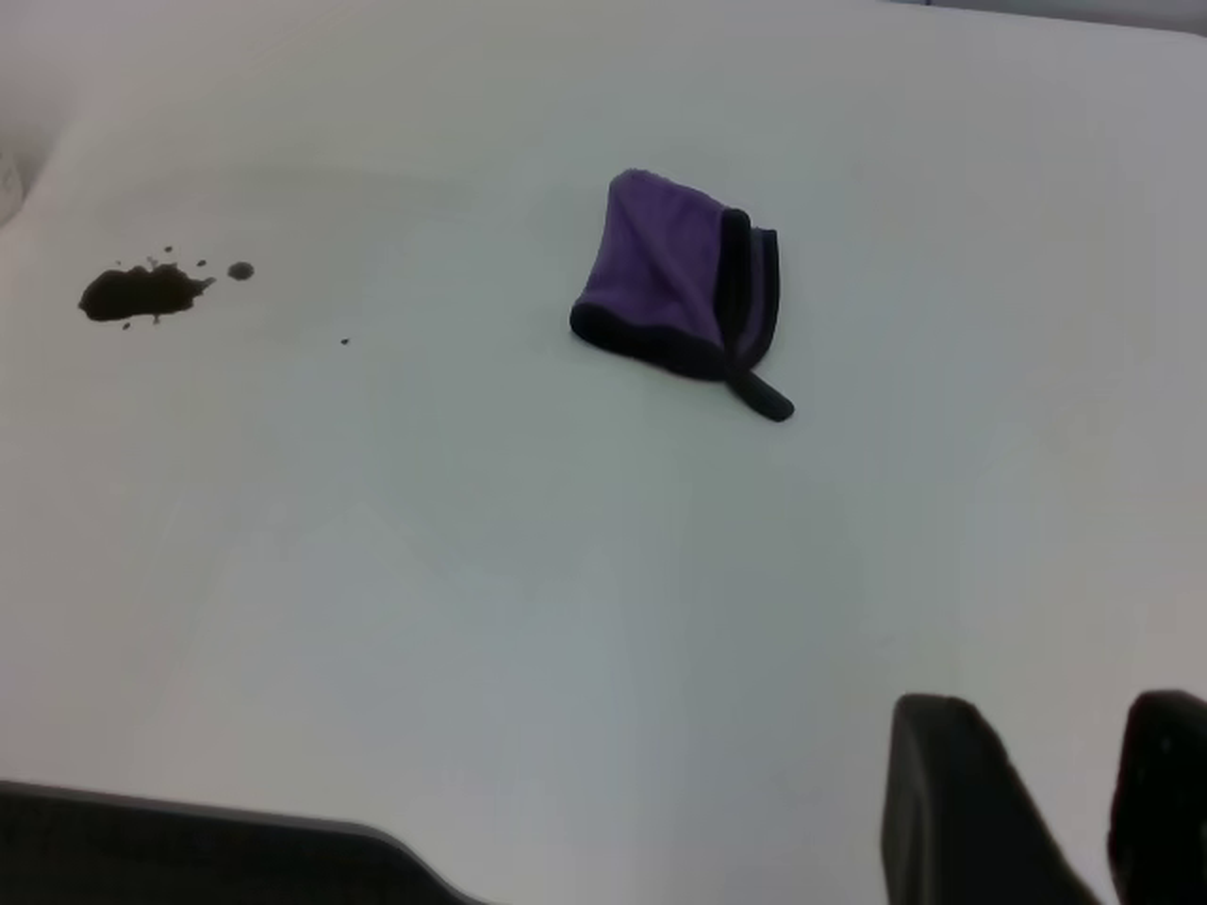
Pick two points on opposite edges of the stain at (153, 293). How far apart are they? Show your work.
Actual size ≈ 6.3 cm
Endpoints: (81, 298), (203, 290)
Apparent size = √((203 - 81)² + (298 - 290)²) = 122 px
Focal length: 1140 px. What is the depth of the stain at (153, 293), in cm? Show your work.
Depth = focal length · actual size / apparent size = 1140 · 6.3 / 122 = 58.9 cm
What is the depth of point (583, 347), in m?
0.598
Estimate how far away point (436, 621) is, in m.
0.515
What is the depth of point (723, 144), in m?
0.681
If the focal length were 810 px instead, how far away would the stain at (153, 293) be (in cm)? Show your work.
Depth = focal length · actual size / apparent size = 810 · 6.3 / 122 = 41.8 cm
